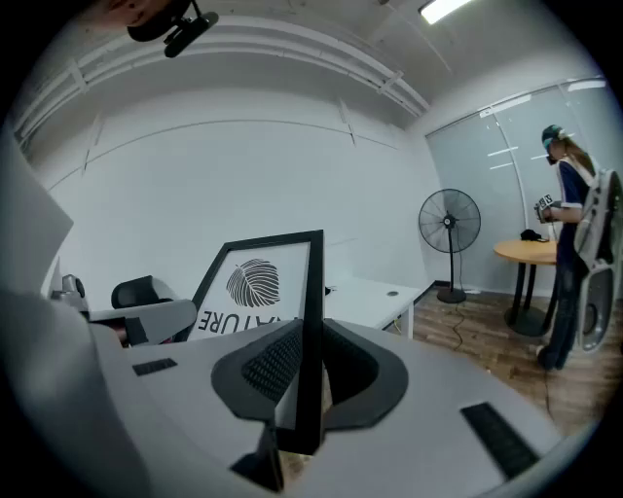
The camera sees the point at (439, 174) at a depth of 1.60 metres.
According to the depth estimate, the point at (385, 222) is 1.48 metres from the camera.
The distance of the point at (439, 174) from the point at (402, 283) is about 1.66 metres.
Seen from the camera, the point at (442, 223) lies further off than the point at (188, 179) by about 0.73 metres.
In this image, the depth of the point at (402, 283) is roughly 1.57 metres.
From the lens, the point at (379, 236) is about 1.41 metres away.
